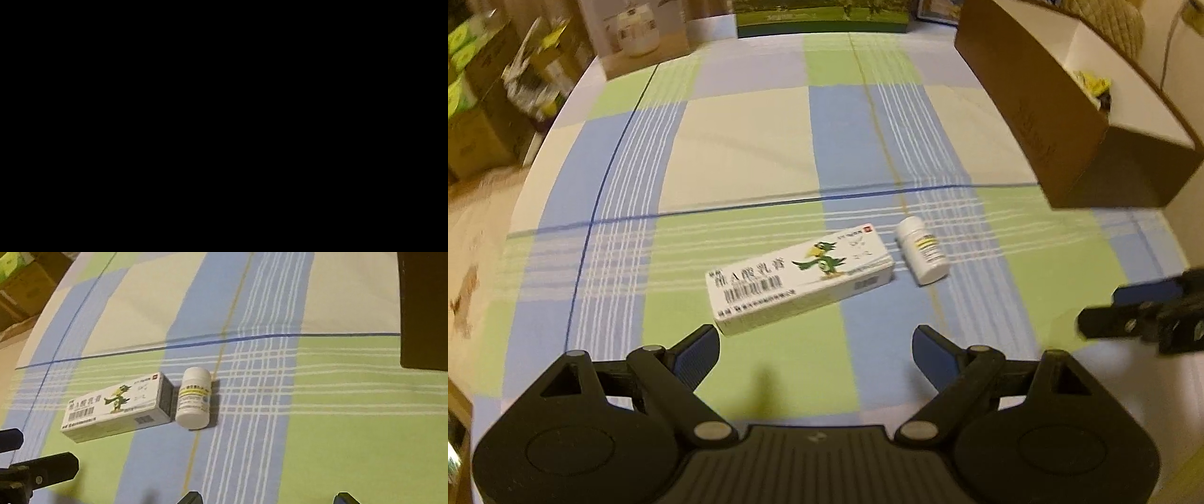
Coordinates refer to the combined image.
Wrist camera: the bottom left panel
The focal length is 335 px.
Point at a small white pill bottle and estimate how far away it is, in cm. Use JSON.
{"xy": [195, 398], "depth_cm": 26.0}
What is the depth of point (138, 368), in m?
0.335
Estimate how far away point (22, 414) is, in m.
0.384
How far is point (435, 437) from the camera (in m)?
0.211
